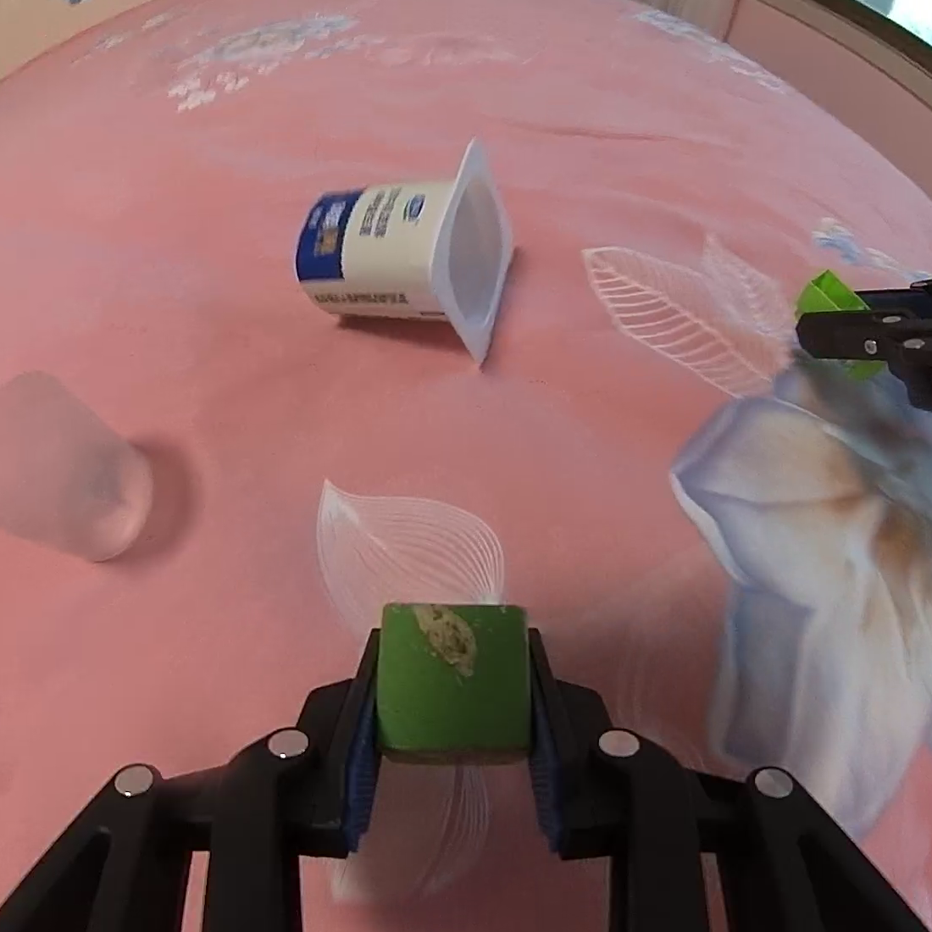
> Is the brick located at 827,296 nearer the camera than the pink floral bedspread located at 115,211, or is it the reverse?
The brick.
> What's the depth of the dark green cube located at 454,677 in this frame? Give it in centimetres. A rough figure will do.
9 centimetres.
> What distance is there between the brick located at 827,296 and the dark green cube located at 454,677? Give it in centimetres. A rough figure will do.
20 centimetres.
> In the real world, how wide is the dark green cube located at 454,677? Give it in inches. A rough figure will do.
1 inch.
